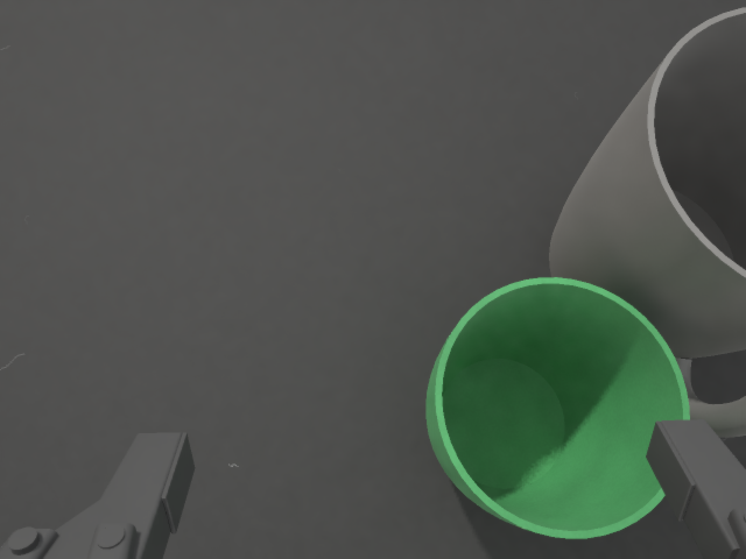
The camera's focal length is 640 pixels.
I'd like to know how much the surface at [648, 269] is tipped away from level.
89°
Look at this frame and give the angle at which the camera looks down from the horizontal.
72°
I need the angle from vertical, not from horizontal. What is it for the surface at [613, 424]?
9°
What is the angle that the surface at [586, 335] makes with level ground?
84°
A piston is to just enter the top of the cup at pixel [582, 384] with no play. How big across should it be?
6.7 cm
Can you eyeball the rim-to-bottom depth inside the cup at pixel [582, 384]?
6.8 cm
